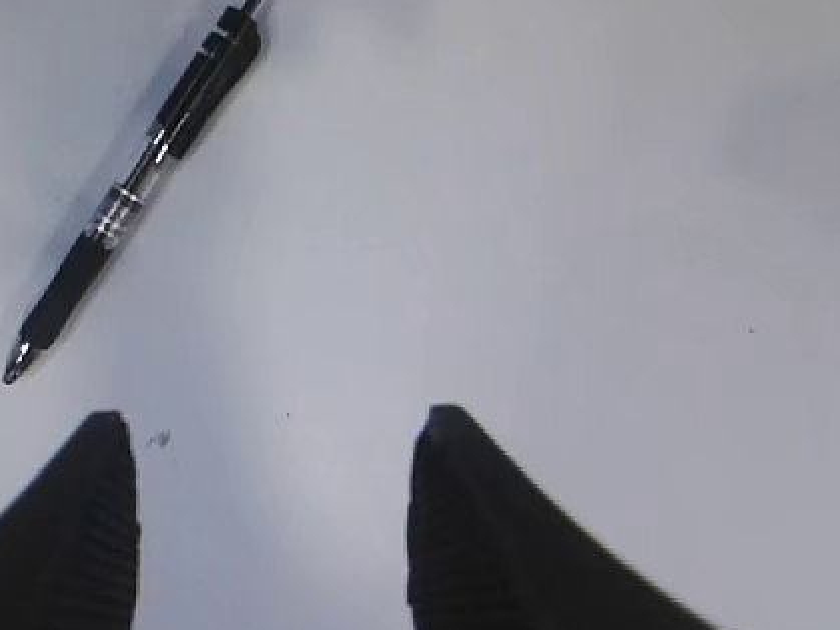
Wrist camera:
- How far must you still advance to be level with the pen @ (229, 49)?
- Approx. 19.9 cm.
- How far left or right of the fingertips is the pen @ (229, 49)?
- Left 0.8 cm.
